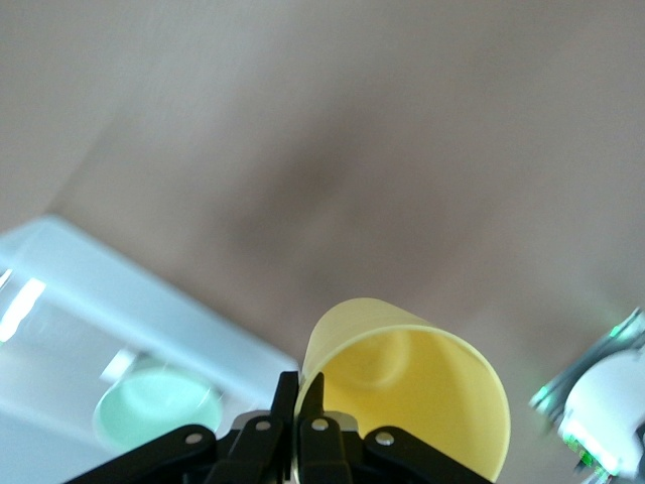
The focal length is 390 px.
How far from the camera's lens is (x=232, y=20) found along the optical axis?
1.025 ft

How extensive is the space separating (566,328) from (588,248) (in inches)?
4.60

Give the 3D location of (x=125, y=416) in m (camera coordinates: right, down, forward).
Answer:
(-0.210, 0.179, 0.407)

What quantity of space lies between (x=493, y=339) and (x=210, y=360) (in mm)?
357

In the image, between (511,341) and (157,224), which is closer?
(157,224)

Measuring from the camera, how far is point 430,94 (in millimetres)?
364

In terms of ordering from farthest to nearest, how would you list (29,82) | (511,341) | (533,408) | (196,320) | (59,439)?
1. (533,408)
2. (511,341)
3. (59,439)
4. (196,320)
5. (29,82)

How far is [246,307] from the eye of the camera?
0.419 metres

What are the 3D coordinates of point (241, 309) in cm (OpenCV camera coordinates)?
(-9.0, 6.7, 41.9)

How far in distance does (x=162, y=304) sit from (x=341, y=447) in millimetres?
295

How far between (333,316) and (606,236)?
43.6cm

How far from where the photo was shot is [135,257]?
1.231 ft

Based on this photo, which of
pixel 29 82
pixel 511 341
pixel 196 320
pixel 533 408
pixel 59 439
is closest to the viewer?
pixel 29 82

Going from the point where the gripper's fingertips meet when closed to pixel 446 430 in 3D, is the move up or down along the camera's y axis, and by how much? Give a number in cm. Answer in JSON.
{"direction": "down", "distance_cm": 2.0}

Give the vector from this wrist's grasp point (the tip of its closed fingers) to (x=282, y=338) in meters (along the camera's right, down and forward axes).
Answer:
(-0.038, 0.042, 0.279)

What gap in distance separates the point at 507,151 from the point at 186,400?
446 millimetres

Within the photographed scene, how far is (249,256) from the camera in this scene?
396mm

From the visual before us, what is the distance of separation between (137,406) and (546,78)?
1.776 feet

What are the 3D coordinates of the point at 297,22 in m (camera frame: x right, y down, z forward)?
(-0.023, -0.185, 0.321)

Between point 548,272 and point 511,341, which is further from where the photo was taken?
point 511,341

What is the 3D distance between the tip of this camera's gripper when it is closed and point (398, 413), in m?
0.065

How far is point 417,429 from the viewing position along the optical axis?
0.188 m

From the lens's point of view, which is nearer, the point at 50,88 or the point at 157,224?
the point at 50,88

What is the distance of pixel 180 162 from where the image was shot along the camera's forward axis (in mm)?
349

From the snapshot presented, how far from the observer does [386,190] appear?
0.394 metres

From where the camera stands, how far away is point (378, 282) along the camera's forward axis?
1.431ft

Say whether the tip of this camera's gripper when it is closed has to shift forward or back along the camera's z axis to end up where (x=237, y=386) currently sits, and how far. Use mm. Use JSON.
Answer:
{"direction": "forward", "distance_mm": 172}
